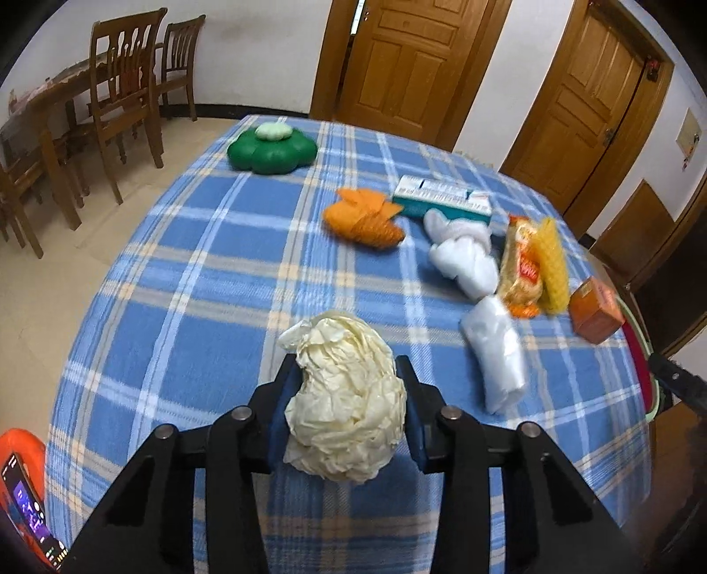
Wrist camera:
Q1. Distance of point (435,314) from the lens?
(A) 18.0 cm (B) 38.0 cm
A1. A

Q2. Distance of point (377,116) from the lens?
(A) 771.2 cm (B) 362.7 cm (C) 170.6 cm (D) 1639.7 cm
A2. C

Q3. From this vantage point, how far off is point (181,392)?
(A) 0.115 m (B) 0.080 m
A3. A

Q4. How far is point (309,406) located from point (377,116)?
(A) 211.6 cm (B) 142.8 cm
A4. A

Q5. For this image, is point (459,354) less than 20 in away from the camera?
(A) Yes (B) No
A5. A

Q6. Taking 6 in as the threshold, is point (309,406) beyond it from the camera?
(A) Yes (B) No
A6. B

